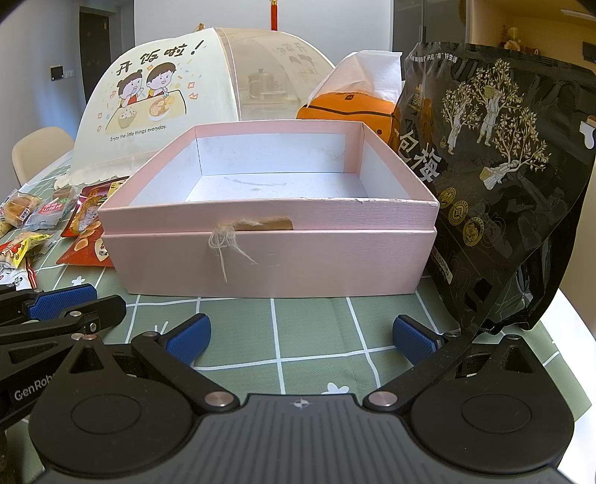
Which one is farther, camera-wise: the spot at pixel <401, 400> or the spot at pixel <360, 38>? Tell me briefly. Answer: The spot at pixel <360, 38>, I'd say.
How far away from the viewer does the spot at pixel <118, 278> sit? Tell me briefly. Answer: 0.179 m, roughly.
How far does the camera sit from the spot at pixel <118, 222>? Tell me briefly. Answer: Looks like 0.133 m.
How far back from the lens is the spot at pixel <507, 265>? Tell me briefly. Answer: The spot at pixel <507, 265> sits about 0.104 m away.
Calculate the distance from the spot at pixel <360, 38> to the spot at pixel <507, 265>. Tell me briefly. Answer: That's roughly 2.053 m.
